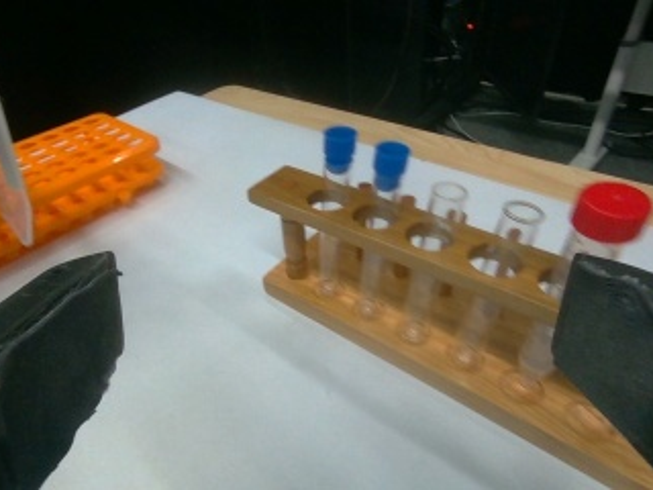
(1) The red-capped tube located at (605, 229) — depth, in millimeters? Answer in a sentence.
Solution: The camera is 147 mm from the red-capped tube located at (605, 229).
(2) So which is further, the spot at pixel (341, 403) or the spot at pixel (278, 295)? Answer in a sentence.
Solution: The spot at pixel (278, 295) is further.
(3) How far would I have to move to get from the spot at pixel (525, 419) to the spot at pixel (605, 158) in a straight line, in millimeters? Tell me briefly.
Solution: roughly 1702 mm
